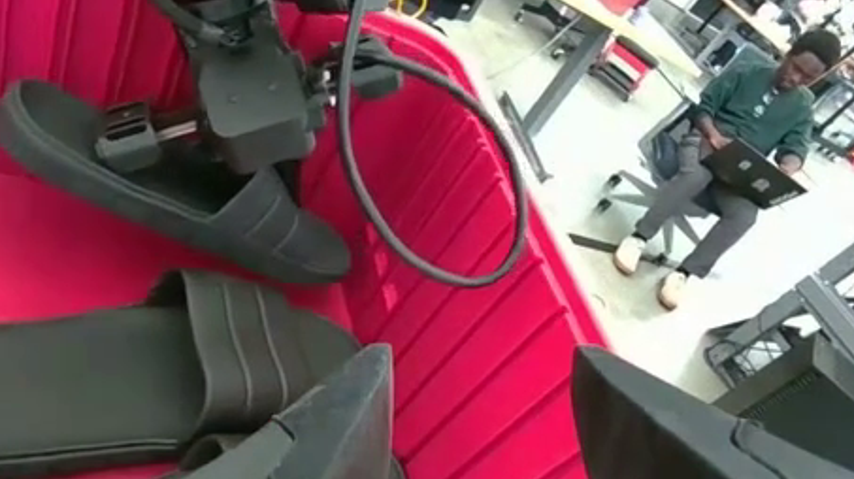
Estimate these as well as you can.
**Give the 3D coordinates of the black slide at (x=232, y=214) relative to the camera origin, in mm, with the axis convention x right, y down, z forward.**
(-117, -31, 380)

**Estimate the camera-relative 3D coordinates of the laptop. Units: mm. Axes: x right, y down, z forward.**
(1318, -390, 2488)

